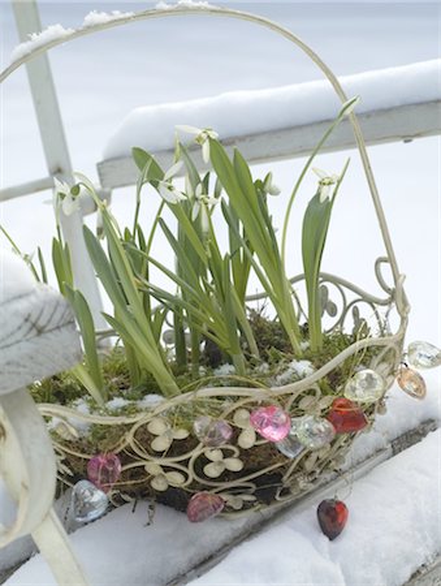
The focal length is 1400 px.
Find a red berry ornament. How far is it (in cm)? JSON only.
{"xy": [332, 517], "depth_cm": 84.5}
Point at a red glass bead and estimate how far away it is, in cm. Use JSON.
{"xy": [346, 417], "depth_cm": 84.4}
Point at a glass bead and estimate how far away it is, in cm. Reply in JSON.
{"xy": [364, 387], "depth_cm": 83.4}
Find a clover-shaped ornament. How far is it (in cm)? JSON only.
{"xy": [164, 434], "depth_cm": 82.3}
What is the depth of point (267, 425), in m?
0.810
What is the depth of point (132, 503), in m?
0.896
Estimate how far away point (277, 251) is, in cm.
87.4
